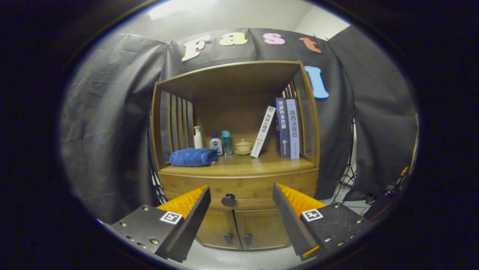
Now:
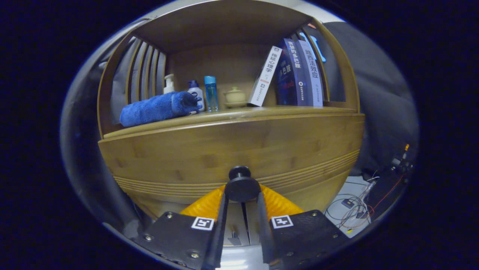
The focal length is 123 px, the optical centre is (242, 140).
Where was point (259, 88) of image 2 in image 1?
[256, 145]
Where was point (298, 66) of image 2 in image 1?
[284, 126]
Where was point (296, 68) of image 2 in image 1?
[282, 128]
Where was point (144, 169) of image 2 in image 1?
[187, 190]
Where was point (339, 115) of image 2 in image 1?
[289, 173]
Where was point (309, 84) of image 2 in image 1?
[290, 142]
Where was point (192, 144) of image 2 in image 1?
[211, 184]
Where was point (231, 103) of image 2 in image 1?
[240, 152]
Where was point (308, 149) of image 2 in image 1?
[264, 190]
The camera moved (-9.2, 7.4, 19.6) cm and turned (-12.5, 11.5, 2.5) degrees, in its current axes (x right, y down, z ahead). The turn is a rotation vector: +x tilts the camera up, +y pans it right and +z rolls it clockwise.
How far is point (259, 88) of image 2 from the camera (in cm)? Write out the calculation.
In image 1: (256, 145)
Lens distortion: too large to triangulate
Depth by eye ≈ 31.2 cm
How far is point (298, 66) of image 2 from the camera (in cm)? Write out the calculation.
In image 1: (284, 126)
Lens distortion: too large to triangulate
Depth by eye ≈ 25.5 cm
